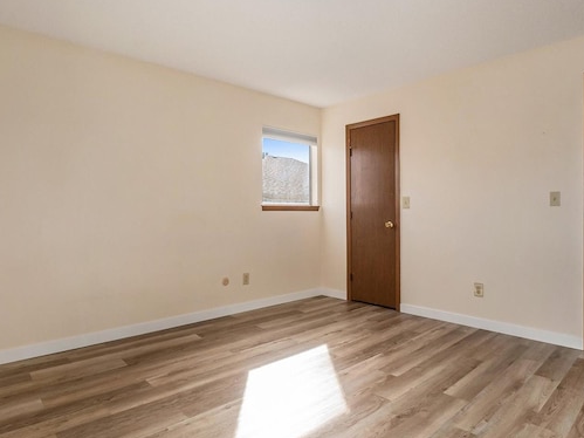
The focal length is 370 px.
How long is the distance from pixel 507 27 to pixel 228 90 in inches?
98.4

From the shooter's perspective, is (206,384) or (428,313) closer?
(206,384)

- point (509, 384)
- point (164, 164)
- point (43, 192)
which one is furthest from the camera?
point (164, 164)

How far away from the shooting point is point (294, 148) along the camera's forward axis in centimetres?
469

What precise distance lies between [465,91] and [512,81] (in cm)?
39

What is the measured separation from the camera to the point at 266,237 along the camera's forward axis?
13.8 feet

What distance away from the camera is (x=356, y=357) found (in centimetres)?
270

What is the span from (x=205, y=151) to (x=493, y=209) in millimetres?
2734

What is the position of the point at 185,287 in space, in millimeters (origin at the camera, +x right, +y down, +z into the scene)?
(-1022, 657, 3556)

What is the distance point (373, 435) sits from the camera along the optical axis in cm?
176

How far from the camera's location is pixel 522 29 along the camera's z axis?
2.72 m

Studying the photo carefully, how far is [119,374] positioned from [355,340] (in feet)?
5.84

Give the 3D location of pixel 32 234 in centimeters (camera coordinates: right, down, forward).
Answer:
(-190, 12, 272)

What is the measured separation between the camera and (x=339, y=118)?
4607 millimetres

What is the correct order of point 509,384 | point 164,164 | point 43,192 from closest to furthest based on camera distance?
point 509,384 < point 43,192 < point 164,164

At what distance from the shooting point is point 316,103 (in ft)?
15.1

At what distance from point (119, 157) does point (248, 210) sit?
55.2 inches

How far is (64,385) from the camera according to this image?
2276 mm

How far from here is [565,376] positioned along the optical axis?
2373 mm

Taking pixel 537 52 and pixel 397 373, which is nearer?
pixel 397 373

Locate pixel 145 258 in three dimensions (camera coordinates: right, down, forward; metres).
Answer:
(-1.30, 0.35, 3.29)

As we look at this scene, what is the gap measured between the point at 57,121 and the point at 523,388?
3.66 meters
